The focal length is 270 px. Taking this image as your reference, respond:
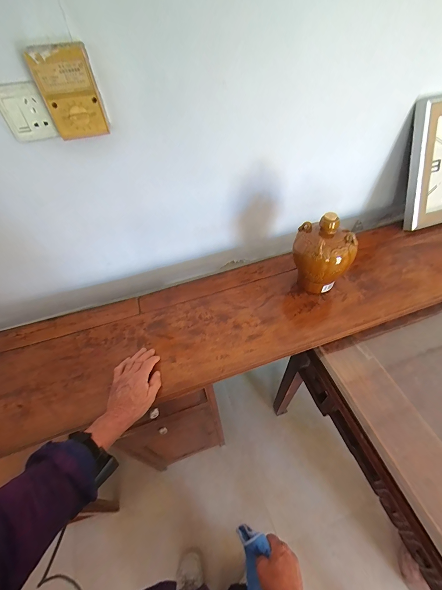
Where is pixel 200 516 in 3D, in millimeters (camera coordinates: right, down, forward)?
(-88, 946, 1140)

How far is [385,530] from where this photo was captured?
1.074 m

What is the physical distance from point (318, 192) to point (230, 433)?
45.61 inches

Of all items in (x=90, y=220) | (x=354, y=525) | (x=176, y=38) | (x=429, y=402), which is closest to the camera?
(x=176, y=38)

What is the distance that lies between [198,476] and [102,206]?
47.89 inches

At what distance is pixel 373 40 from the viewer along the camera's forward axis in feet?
2.115

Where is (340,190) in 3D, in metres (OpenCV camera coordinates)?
(0.403, -0.353, 0.900)

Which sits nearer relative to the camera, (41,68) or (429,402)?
(41,68)

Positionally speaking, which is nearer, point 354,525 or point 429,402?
point 429,402

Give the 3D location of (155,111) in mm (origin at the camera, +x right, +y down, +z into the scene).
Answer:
(-153, -430, 624)

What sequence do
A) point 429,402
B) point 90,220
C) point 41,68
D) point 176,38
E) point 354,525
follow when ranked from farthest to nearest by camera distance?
point 354,525, point 90,220, point 429,402, point 176,38, point 41,68

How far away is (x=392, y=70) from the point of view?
0.688 meters

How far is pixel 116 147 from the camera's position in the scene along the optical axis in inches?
24.92

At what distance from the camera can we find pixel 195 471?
125.2 centimetres

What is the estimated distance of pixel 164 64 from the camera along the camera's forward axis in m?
0.560

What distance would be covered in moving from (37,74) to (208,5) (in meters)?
0.349

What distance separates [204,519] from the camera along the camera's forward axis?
3.720ft

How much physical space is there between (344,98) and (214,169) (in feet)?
1.276

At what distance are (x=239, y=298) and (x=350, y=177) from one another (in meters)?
0.561

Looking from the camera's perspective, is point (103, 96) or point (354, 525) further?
point (354, 525)

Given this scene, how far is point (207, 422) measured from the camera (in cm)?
90.9

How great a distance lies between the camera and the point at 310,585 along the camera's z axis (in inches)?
40.02

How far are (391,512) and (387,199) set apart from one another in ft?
3.165
